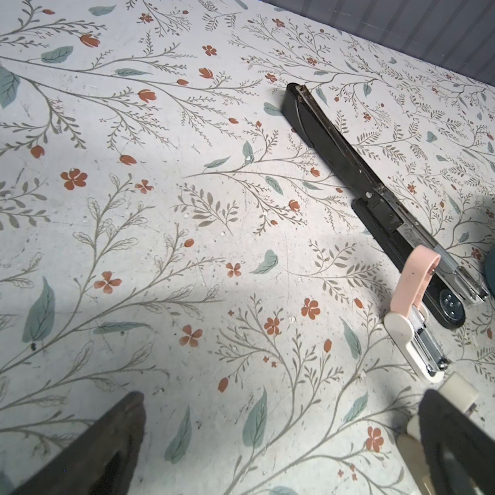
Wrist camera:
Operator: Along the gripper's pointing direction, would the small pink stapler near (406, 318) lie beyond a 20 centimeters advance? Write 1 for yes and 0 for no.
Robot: 0
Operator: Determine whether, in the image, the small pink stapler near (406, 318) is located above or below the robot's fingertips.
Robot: The small pink stapler near (406, 318) appears above the robot's fingertips in the image.
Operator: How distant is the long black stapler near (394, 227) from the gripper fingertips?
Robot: It measures 22.1 centimeters.
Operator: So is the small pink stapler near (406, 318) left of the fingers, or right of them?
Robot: Right.
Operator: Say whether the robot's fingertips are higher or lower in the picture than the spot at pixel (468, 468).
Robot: In the picture, the robot's fingertips appear higher than the spot at pixel (468, 468).
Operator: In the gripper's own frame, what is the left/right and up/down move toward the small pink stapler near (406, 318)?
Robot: You'd move 10.2 centimeters to the right and 6.0 centimeters down.
